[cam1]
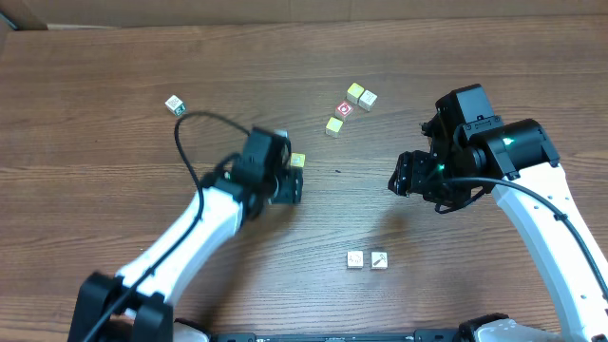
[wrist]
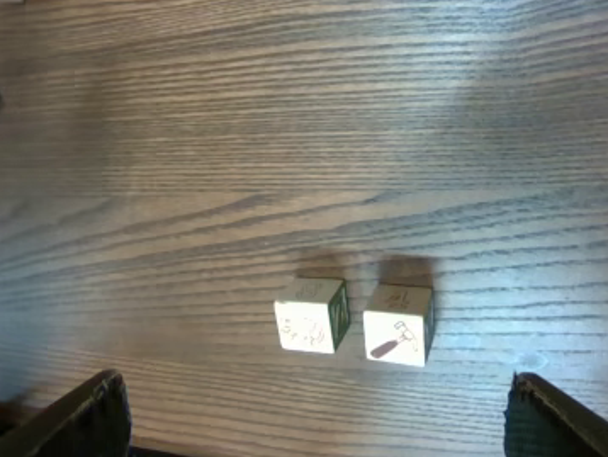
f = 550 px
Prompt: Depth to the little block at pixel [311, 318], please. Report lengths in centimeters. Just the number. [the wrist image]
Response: 28.7

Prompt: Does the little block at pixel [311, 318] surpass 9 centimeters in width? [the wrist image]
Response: no

